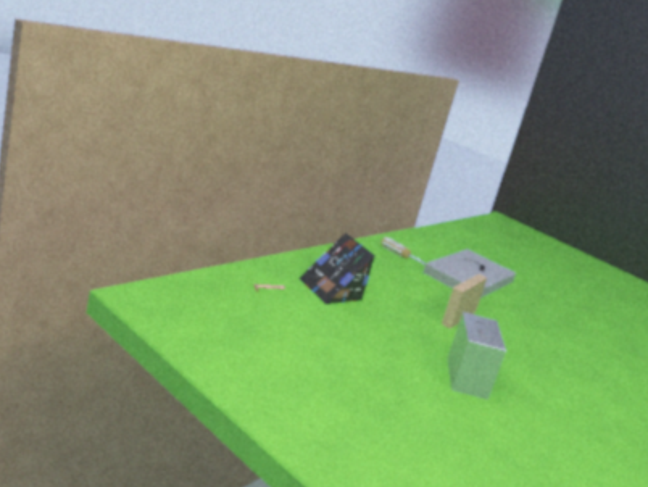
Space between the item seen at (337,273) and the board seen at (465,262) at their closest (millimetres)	156 mm
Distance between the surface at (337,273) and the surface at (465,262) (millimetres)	270 mm
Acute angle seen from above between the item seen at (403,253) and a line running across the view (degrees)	43 deg
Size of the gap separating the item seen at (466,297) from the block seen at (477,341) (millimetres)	72 mm
